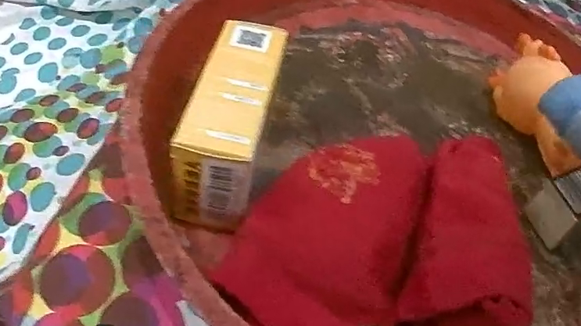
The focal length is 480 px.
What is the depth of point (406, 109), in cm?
26.3
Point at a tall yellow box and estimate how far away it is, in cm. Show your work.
Pixel: (215, 140)
Edge pixels: (183, 113), (261, 132)
Span in pixels = sqrt((261 - 183)^2 + (132 - 113)^2) = 80 px
Physical span: about 3.0 cm
Distance from the camera = focal length * physical span / span in pixels = 480 * 3.0 / 80 = 18.0 cm
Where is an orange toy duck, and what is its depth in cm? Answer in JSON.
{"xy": [519, 83], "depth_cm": 23.4}
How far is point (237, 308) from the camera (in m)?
0.18
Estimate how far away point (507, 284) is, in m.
0.14
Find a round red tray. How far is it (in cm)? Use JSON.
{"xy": [393, 44], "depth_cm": 29.8}
